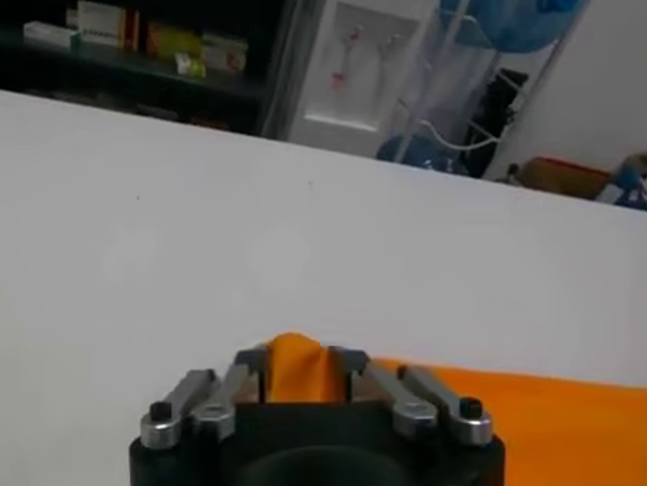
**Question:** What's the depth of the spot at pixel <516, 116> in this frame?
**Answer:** 158.8 centimeters

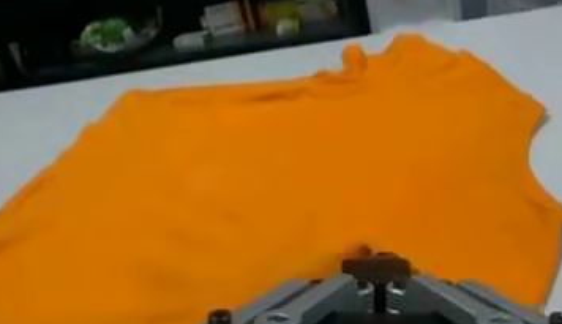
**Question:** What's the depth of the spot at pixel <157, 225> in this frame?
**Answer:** 47.5 centimeters

